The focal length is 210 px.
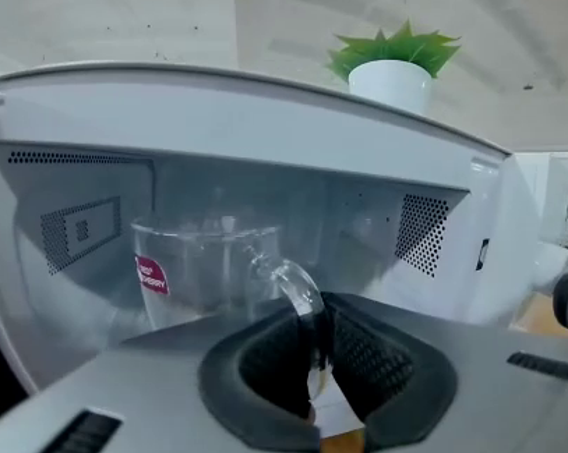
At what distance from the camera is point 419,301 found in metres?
0.150

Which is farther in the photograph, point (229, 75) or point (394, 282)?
point (394, 282)

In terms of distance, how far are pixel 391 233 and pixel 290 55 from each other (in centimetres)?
503.0

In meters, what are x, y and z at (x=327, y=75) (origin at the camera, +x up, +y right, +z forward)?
(3.654, 0.961, 4.241)

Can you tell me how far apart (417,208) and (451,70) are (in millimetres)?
5422

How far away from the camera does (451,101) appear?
394.1 centimetres

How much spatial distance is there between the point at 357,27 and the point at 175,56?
411.7 centimetres

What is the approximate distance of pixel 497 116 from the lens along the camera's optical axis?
3686 mm

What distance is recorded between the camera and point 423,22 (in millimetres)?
1958

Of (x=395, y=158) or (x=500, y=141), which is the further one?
(x=500, y=141)

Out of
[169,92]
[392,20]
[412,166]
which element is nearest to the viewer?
[169,92]

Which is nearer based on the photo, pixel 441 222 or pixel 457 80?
pixel 441 222

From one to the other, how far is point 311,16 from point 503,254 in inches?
166.85

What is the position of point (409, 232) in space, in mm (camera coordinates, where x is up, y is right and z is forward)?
(-7, 106, 161)

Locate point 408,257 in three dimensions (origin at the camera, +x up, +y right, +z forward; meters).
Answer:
(-0.030, 0.106, 0.164)

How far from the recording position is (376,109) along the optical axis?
0.250 feet

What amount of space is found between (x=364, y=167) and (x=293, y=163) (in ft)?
0.104

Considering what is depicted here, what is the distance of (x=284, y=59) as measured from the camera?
382.0 centimetres

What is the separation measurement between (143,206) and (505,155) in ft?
1.362

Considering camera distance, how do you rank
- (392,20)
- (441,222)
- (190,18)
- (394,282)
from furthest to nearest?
(190,18) > (392,20) > (394,282) > (441,222)

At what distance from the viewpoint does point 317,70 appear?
4056mm

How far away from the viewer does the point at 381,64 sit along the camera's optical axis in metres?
0.166

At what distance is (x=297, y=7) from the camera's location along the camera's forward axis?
2.320 m
